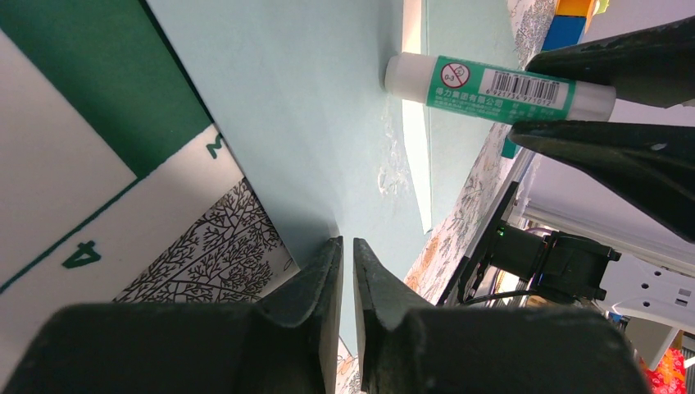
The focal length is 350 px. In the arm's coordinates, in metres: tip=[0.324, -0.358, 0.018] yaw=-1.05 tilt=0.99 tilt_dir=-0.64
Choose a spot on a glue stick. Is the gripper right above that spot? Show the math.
Glue stick: at (496, 93)
Spot straight below the gripper: (334, 240)
Error right in the picture: about 0.034 m
Error up in the picture: about 0.062 m
Picture right, in the arm's axes = (cos(yaw), sin(yaw)) = (cos(-1.05), sin(-1.05)) = (0.498, -0.867)
Picture up, in the arm's axes = (-sin(yaw), cos(yaw)) = (0.867, 0.498)
Move = error right * picture right + error up * picture up = 0.034 * (0.498, -0.867) + 0.062 * (0.867, 0.498) = (0.071, 0.001) m
Target = tip + move = (0.324, -0.358) + (0.071, 0.001) = (0.395, -0.357) m
Distance to move = sqrt(0.071^2 + 0.001^2) = 0.071 m
Lined up (within 0.02 m)? 0.071 >= 0.02, so no
